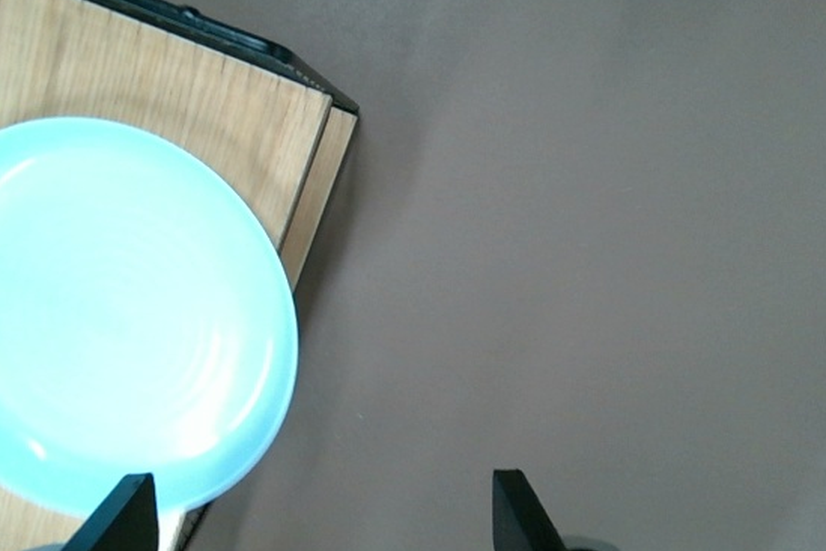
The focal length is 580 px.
- Left or right: which lateral move takes the gripper toward the wooden board at <56, 56>?
- Left
- Using the plate at <94, 313> as the anchor, which vertical direction in the image is the wooden board at <56, 56>? Answer up or down.
- Up
- Must the plate at <94, 313> go left or right to be in the horizontal centre of the picture?
- Right
- Would 6cm of travel straight ahead put the fingertips further forward than the plate at <94, 313>?
- No
